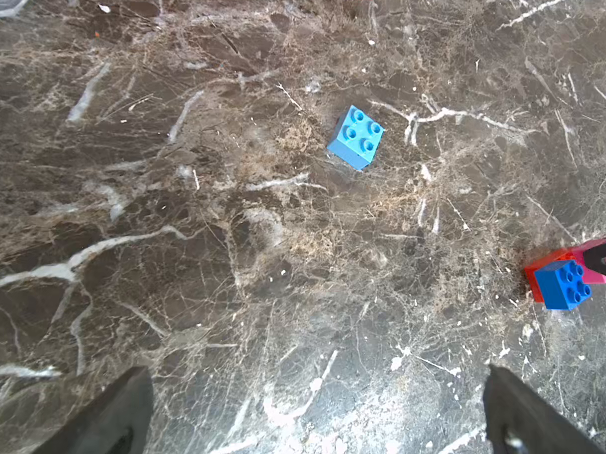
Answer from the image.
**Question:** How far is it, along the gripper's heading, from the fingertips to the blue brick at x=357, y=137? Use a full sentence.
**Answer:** In the gripper's forward direction, the gap from the tips to the blue brick at x=357, y=137 measures 7.1 inches.

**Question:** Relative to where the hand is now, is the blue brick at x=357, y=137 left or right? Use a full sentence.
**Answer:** To line up with the blue brick at x=357, y=137, the gripper must shift right.

